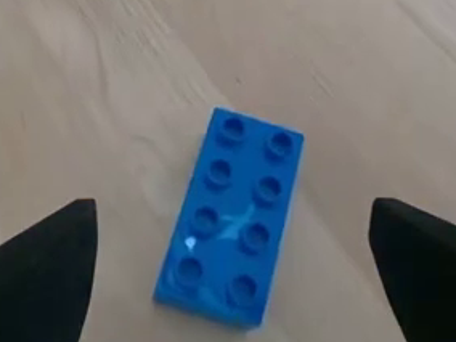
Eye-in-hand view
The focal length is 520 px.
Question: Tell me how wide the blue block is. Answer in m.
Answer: 0.031m

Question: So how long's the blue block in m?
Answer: 0.064m

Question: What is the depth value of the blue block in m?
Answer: 0.157m

